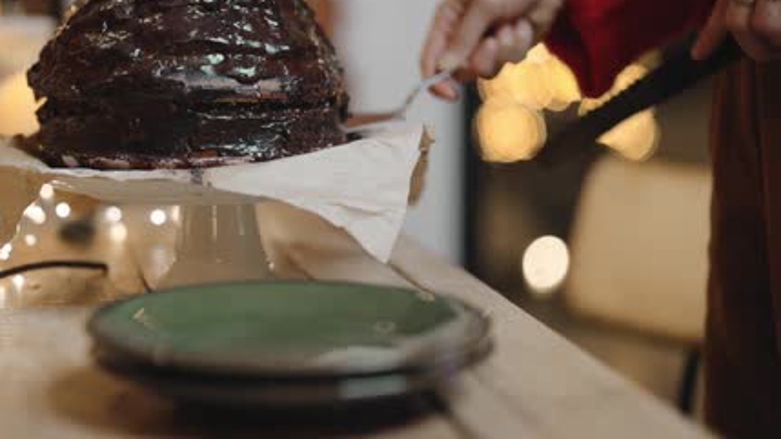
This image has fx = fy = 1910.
Input: Work out how long the green ceramic plate at <286, 332> is.
Output: 0.22 meters or so.
Input: In this picture, how far from the camera is the chocolate cake at <188, 73>?
Output: Estimated at 1.24 meters.
